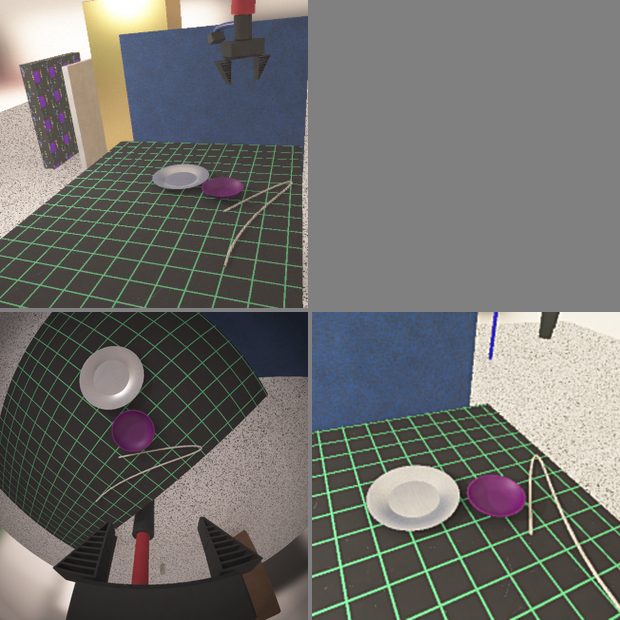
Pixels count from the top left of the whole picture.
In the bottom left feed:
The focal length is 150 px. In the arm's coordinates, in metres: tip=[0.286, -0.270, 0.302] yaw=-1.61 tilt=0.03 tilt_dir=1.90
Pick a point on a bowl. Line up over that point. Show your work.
Bowl: pixel (133, 430)
Spot straight below the gripper: (155, 436)
Offset right in the picture: about -0.058 m
Offset up in the picture: about 0.018 m
Picture right, in the arm's axes = (cos(yaw), sin(yaw)) = (cos(-1.61), sin(-1.61)) = (-0.039, -0.999)
Picture up, in the arm's axes = (-sin(yaw), cos(yaw)) = (0.999, -0.039)
Move = offset right * picture right + offset up * picture up = -0.058 * (-0.039, -0.999) + 0.018 * (0.999, -0.039) = (0.020, 0.057) m
Goal = tip + move = (0.286, -0.270) + (0.020, 0.057) = (0.306, -0.213) m
Distance to move = sqrt(0.020^2 + 0.057^2) = 0.060 m
Lined up already (within 0.02 m)? 0.060 >= 0.02, so no
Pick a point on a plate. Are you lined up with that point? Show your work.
Plate: pixel (111, 377)
Spot straight below the gripper: (155, 436)
Offset right in the picture: about -0.104 m
Offset up in the picture: about 0.165 m
Picture right, in the arm's axes = (cos(yaw), sin(yaw)) = (cos(-1.61), sin(-1.61)) = (-0.039, -0.999)
Picture up, in the arm's axes = (-sin(yaw), cos(yaw)) = (0.999, -0.039)
Move = offset right * picture right + offset up * picture up = -0.104 * (-0.039, -0.999) + 0.165 * (0.999, -0.039) = (0.169, 0.097) m
Goal = tip + move = (0.286, -0.270) + (0.169, 0.097) = (0.455, -0.173) m
Distance to move = sqrt(0.169^2 + 0.097^2) = 0.195 m
Lined up (within 0.02 m)? 0.195 >= 0.02, so no
